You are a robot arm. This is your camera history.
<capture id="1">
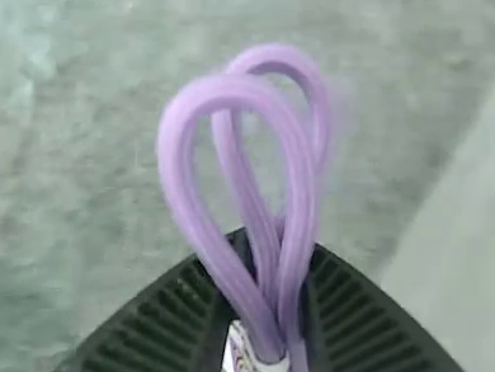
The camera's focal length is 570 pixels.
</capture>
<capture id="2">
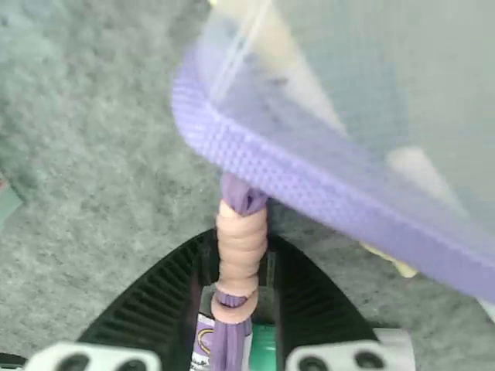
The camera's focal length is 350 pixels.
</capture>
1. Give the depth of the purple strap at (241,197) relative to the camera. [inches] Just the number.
4.0
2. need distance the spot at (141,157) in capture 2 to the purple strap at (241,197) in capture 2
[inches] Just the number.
1.3
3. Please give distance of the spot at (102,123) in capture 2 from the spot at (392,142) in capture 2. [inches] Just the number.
3.1
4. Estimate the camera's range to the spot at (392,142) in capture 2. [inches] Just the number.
3.6
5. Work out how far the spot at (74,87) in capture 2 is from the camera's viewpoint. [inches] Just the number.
3.7
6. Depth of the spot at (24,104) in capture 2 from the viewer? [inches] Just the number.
4.0
